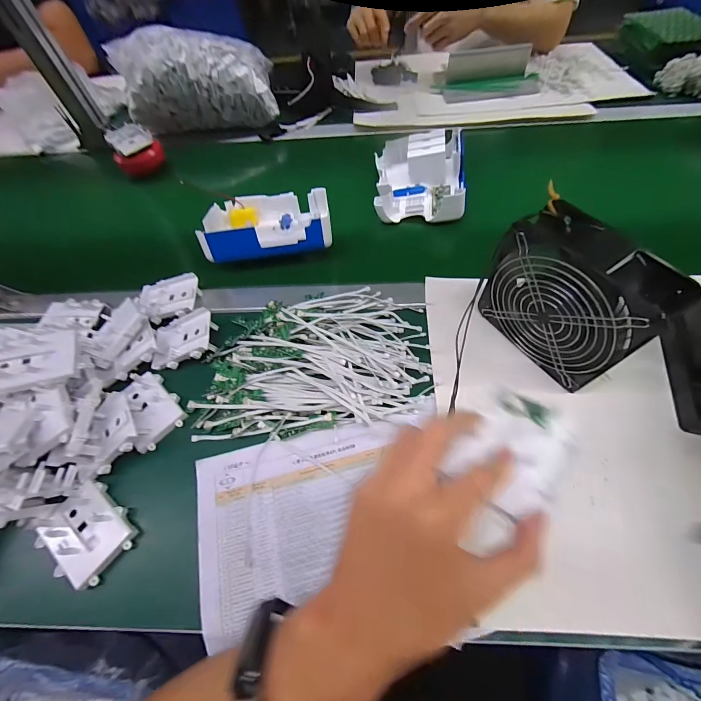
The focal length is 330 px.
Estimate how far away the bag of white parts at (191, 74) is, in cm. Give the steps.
Endpoints: (117, 72), (270, 62)
Actual size ~ 31.4 cm
Size in the image = sqrt((270 - 117)**2 + (72 - 62)**2) = 153 px
Depth = focal length * actual size / size in the image = 330 * 31.4 / 153 = 67.7 cm
